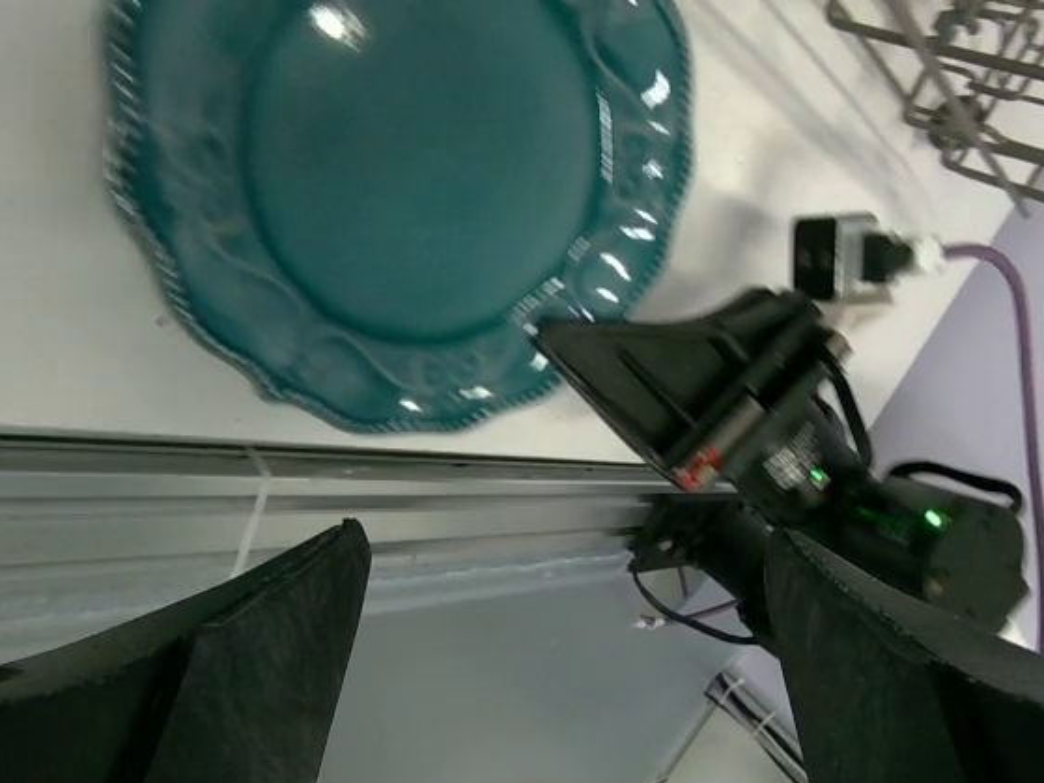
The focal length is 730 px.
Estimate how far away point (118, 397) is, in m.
0.25
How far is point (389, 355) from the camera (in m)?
0.29
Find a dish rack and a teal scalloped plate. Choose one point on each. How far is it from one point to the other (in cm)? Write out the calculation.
Dish rack: at (1026, 116), depth ≈ 60.7 cm
Teal scalloped plate: at (361, 187), depth ≈ 26.0 cm
Gap in the image plane ≈ 48.5 cm
Depth gap = 60.7 − 26.0 = 34.7 cm
Distance = √(gap in the image plane² + depth gap²) = √(48.5² + 34.7²) = 59.6 cm
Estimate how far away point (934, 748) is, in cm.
7.6
